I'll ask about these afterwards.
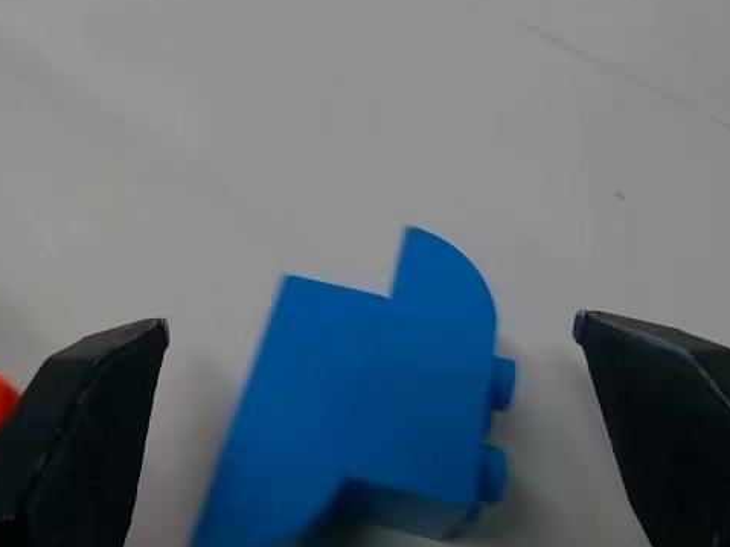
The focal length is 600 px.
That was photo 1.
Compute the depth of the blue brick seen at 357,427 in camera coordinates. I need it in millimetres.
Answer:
94mm.
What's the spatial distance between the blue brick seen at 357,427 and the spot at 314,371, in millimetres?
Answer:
12mm.
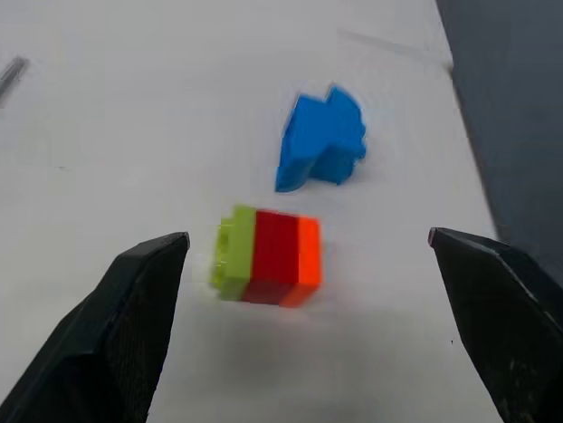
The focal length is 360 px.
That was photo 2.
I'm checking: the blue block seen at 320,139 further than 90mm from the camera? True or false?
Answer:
True.
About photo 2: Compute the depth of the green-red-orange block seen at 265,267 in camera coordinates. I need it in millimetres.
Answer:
144mm.
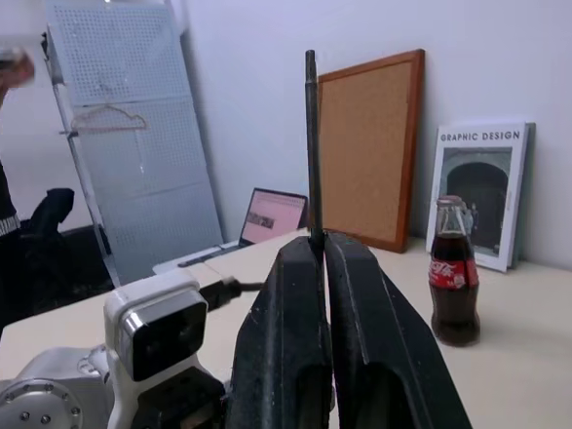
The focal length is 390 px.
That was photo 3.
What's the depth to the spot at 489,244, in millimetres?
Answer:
627mm.
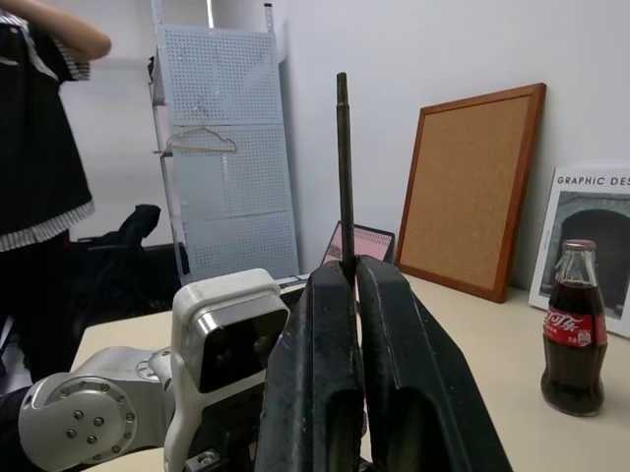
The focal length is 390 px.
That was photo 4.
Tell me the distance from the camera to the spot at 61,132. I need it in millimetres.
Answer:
959mm.
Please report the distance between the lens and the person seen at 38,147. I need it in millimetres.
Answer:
921mm.
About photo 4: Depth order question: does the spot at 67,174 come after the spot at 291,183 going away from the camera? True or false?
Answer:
False.
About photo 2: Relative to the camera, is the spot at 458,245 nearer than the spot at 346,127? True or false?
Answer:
True.
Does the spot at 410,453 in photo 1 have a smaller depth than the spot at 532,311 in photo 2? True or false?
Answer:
False.
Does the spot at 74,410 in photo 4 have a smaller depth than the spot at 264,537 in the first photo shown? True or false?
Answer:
False.
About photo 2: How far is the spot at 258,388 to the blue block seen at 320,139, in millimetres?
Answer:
123mm.
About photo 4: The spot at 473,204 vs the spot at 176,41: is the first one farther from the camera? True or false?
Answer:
False.
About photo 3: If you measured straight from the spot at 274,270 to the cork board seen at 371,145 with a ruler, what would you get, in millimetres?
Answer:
746mm.
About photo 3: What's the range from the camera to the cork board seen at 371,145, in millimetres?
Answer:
789mm.
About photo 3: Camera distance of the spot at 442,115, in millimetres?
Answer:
710mm.
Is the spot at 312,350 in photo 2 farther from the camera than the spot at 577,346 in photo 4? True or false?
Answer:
False.
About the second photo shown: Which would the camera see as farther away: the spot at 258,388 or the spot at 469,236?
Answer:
The spot at 258,388.
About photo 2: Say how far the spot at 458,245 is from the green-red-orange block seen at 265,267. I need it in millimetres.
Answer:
76mm.
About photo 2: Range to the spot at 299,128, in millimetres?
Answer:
190mm.
